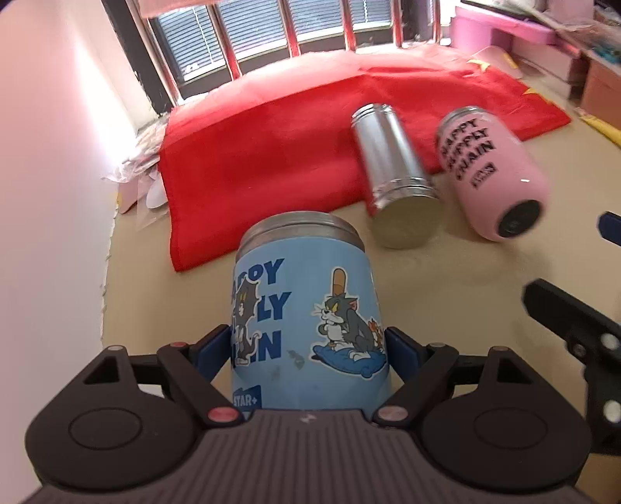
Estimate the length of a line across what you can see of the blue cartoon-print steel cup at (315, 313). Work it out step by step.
Physical span ≈ 6.7 cm
Opposite edges: (233, 312), (379, 314)
Span in pixels = sqrt((379 - 233)^2 + (314 - 312)^2) = 146 px
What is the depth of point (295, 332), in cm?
11.1
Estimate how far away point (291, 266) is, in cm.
12.6
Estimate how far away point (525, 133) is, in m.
0.30
